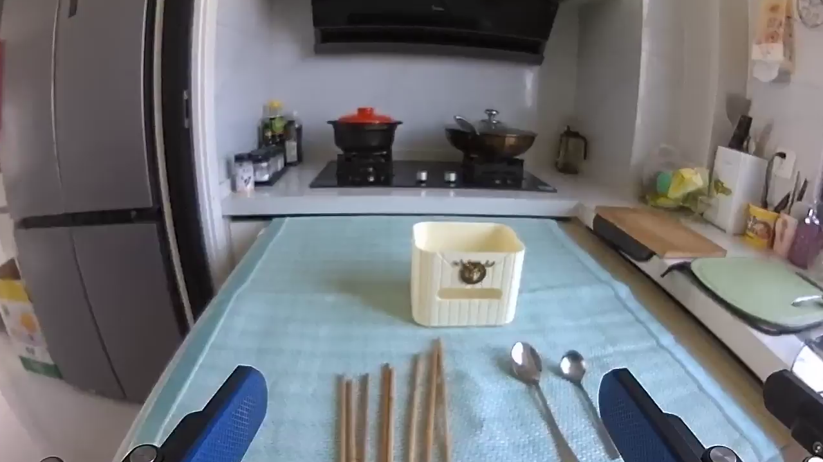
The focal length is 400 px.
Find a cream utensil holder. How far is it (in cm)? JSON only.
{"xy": [467, 265], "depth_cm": 55.7}
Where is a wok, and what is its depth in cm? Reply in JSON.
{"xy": [492, 141], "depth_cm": 119.4}
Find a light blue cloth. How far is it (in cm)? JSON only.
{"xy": [313, 306], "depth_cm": 63.1}
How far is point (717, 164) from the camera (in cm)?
96.1
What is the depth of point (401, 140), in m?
1.548
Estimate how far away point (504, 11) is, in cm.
121.2
